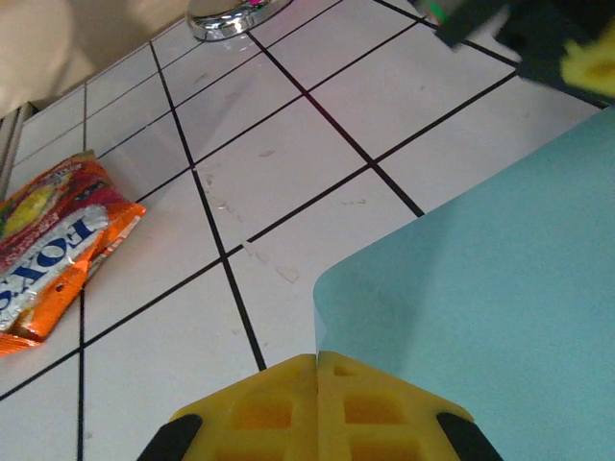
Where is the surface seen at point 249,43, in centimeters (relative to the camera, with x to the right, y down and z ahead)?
(-5.6, -18.6, 36.8)

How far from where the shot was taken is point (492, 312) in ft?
0.471

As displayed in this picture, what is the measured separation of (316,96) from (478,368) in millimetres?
210

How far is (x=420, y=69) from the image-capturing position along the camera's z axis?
246mm

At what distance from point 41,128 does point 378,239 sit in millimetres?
471

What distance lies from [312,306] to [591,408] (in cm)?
10.7

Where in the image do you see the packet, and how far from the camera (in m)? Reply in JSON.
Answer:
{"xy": [48, 250], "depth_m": 0.240}

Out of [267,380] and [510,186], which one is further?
[510,186]

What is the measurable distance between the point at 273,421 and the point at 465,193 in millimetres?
147

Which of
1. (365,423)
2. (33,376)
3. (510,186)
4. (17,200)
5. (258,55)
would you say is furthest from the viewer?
(258,55)

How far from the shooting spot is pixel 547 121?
0.612 ft

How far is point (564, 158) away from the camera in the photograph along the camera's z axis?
17.0 centimetres

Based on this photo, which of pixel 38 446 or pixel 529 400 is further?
pixel 38 446

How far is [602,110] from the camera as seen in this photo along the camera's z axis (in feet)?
0.581

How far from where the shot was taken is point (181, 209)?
0.854 feet

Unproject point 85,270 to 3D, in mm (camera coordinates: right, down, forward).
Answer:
(-140, 22, 237)

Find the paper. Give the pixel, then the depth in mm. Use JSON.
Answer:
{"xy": [480, 288], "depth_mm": 151}

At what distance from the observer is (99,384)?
0.661ft

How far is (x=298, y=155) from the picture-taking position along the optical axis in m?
0.245
